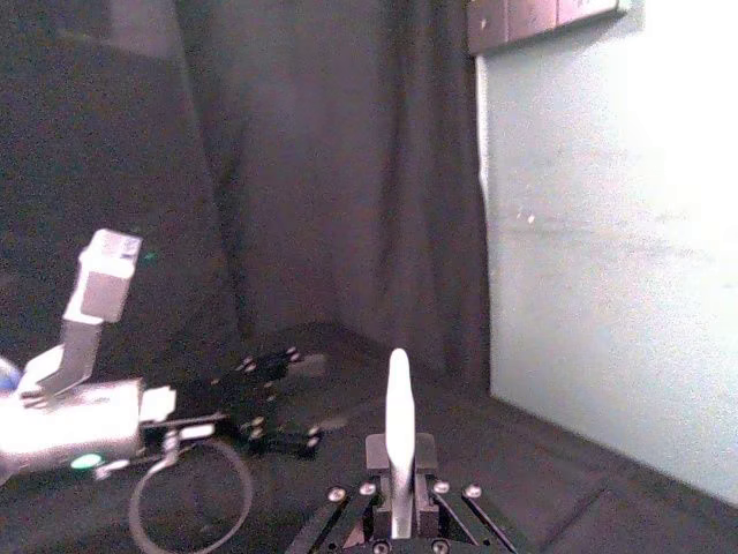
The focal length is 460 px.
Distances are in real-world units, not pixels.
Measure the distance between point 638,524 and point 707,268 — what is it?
0.395 m

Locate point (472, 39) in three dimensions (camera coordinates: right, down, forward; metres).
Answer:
(0.177, -0.407, 0.771)

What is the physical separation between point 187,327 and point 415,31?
24.79 inches

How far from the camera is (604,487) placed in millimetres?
400

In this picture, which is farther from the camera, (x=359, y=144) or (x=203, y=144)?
(x=359, y=144)

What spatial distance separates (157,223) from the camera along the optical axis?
68.5 cm

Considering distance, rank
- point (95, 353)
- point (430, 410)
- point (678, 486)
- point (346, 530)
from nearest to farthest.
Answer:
point (346, 530)
point (95, 353)
point (678, 486)
point (430, 410)

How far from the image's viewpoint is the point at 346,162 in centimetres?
79.4

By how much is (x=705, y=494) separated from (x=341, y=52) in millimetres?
742

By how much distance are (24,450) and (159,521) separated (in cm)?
14.4

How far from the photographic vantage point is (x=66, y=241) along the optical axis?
640 millimetres

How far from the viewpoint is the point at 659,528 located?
14.02 inches

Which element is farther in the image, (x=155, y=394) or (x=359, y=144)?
(x=359, y=144)

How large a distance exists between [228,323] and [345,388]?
278 mm

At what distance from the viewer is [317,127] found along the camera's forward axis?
2.495 feet

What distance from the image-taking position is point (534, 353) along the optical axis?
2.767ft

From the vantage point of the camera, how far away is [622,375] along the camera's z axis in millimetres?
718

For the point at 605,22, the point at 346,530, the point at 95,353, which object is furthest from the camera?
the point at 605,22

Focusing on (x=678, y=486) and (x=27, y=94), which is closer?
(x=678, y=486)

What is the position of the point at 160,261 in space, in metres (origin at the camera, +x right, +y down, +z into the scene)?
(-0.321, -0.026, 0.700)

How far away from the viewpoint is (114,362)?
0.702 metres

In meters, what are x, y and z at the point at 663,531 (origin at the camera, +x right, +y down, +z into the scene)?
(0.231, 0.198, 0.352)

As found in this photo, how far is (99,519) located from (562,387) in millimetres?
716
